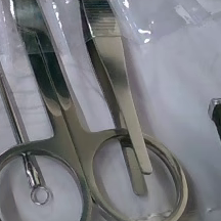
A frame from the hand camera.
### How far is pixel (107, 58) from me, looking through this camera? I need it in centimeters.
~12.0 cm

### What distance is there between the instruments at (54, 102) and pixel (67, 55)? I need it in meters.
~0.020 m

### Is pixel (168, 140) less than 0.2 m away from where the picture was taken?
Yes

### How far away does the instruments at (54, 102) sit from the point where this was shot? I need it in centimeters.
~11.1 cm

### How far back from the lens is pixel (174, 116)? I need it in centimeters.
~11.4 cm

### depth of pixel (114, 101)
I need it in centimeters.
~11.2 cm

